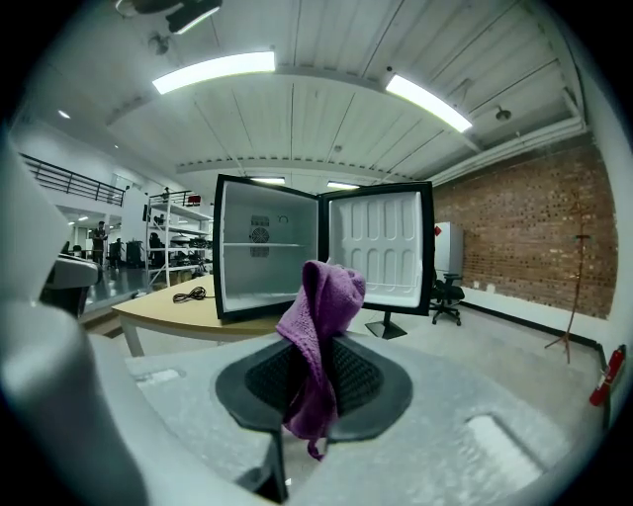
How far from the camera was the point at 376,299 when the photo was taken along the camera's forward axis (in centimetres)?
48.8

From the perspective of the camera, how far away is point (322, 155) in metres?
2.651

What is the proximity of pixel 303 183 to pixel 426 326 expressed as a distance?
396.1 centimetres

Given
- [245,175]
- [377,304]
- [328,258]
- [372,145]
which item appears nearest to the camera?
[377,304]

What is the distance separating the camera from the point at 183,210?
2.493m

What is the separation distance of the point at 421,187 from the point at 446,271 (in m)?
2.355

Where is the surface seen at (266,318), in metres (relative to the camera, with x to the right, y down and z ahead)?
(-0.176, 0.217, 0.483)

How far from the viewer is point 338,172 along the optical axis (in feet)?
9.863

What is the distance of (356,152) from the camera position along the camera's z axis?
98.18 inches

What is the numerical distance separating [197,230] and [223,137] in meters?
2.154

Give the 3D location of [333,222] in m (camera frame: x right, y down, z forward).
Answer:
(0.065, -0.131, 0.579)

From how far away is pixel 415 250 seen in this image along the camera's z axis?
44.1cm

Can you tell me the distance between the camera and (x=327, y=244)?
0.583m

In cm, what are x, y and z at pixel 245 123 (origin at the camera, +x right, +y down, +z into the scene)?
(-105.2, -196.1, 165.3)

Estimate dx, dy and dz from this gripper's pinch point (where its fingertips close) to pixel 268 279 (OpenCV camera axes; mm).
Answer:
(-234, 62, 610)

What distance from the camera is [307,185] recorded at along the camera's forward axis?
3.832 metres

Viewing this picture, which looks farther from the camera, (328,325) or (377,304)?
(377,304)

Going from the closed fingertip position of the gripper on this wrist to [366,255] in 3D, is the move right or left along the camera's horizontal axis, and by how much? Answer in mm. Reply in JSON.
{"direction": "right", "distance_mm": 183}

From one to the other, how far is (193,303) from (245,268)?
298mm

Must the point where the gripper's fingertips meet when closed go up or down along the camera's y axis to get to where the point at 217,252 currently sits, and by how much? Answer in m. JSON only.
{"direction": "up", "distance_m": 0.064}

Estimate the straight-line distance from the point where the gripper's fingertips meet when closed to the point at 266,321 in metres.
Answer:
0.423

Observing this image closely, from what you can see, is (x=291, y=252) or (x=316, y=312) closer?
(x=316, y=312)

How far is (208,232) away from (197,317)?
3.983 meters

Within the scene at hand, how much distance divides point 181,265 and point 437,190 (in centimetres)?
568.5

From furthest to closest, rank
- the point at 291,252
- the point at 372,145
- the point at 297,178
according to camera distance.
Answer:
the point at 297,178
the point at 372,145
the point at 291,252

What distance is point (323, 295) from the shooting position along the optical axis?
95 mm
